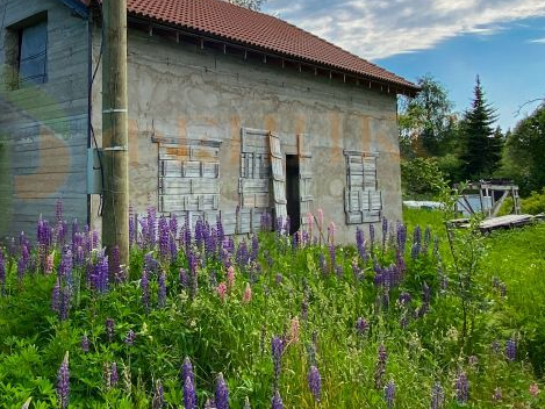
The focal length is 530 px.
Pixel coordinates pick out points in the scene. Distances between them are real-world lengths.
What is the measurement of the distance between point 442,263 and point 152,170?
5501 mm

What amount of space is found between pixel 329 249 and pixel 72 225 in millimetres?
3200

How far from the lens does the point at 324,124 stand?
572 inches

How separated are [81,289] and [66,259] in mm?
371

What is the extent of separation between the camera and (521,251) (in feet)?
42.9

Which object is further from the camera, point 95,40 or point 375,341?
point 95,40

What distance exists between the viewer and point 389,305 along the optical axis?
5.84 meters

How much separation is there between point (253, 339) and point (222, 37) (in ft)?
26.2

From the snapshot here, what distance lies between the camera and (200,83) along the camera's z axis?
35.7 ft

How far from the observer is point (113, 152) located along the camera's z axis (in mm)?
4663

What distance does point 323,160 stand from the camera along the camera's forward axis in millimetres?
14467

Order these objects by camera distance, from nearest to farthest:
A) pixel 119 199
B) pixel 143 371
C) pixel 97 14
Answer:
1. pixel 143 371
2. pixel 119 199
3. pixel 97 14

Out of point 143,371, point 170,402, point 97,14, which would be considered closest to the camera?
point 170,402

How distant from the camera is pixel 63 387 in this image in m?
2.95

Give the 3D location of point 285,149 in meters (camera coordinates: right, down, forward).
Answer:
(0.19, -1.39, 13.18)

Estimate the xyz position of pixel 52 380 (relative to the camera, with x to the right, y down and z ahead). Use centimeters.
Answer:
(-149, 117, 352)

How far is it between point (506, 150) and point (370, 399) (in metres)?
48.0

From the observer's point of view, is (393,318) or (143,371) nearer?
(143,371)

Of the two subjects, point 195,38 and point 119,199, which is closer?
point 119,199

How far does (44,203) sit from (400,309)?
7087 mm

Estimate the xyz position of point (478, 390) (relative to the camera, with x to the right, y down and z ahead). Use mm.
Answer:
(1433, 1332, 4533)

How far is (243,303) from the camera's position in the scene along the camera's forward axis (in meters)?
4.60

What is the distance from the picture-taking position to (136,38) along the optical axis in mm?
9458
